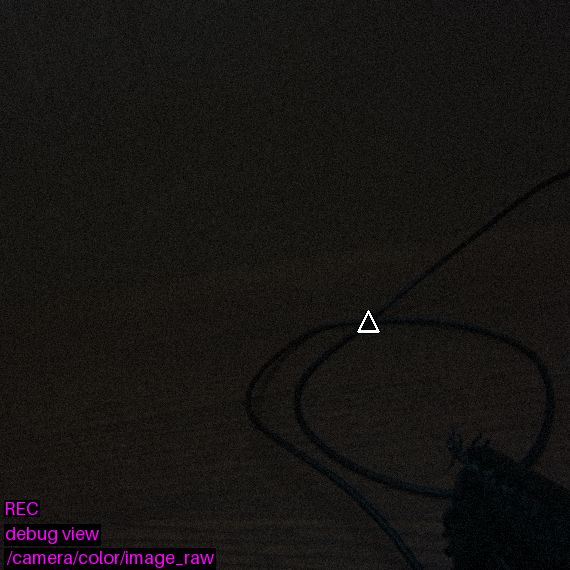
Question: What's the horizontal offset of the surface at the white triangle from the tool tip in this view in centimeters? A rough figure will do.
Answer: 14 right

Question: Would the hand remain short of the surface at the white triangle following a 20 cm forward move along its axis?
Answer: yes

